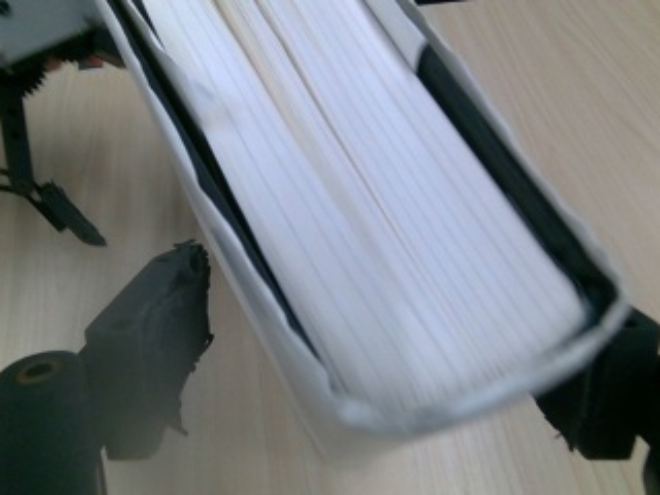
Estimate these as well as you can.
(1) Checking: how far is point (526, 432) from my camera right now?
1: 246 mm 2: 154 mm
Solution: 1
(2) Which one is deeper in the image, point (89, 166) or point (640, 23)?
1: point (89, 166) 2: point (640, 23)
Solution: 2
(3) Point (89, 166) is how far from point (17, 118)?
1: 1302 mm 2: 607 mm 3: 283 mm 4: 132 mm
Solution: 4
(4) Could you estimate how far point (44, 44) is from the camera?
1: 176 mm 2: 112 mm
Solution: 1
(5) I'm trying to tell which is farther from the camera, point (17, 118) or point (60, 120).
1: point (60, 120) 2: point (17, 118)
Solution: 1
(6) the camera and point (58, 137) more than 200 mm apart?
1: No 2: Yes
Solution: 2
